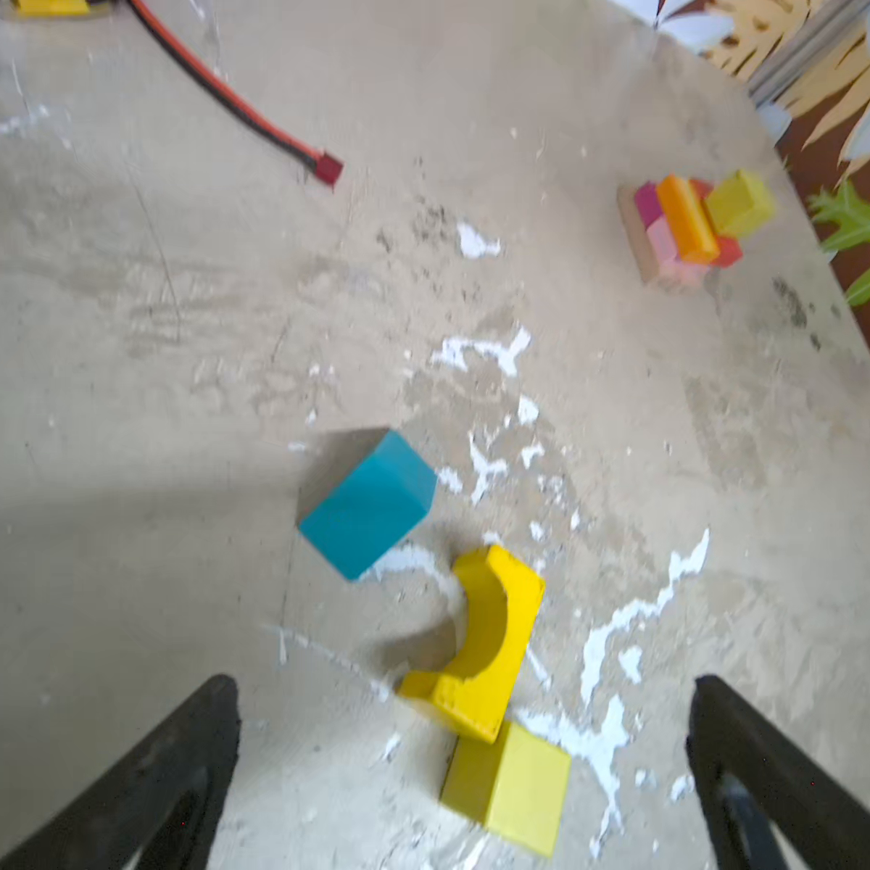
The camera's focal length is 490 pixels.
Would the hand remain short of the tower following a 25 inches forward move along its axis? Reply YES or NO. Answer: NO.
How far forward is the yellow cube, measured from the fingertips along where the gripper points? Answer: 1.3 inches.
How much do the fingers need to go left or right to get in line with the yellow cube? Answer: 0.6 inches right.
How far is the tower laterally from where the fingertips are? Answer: 6.3 inches right.
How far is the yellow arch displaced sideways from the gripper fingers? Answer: 0.3 inches right.
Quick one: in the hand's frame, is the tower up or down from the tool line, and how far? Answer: 2.1 inches up.
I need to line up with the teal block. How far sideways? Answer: 1.3 inches left.
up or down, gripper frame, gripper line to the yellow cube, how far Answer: 3.2 inches down.
